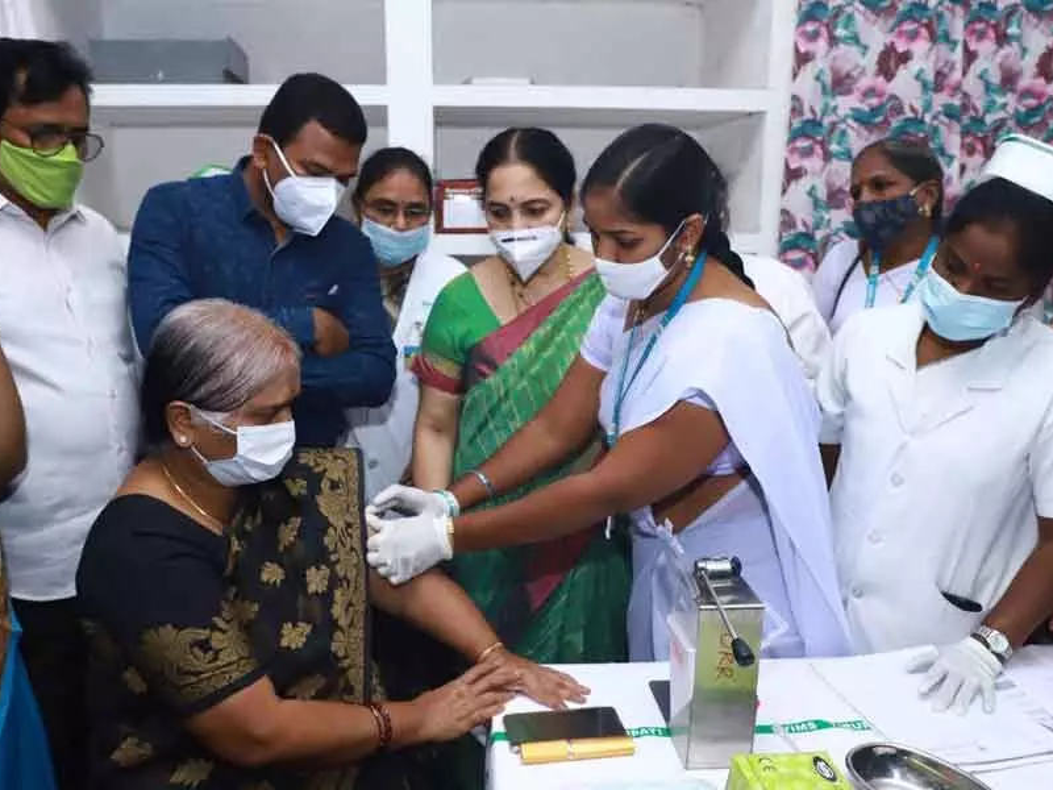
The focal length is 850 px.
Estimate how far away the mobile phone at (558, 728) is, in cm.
103.7
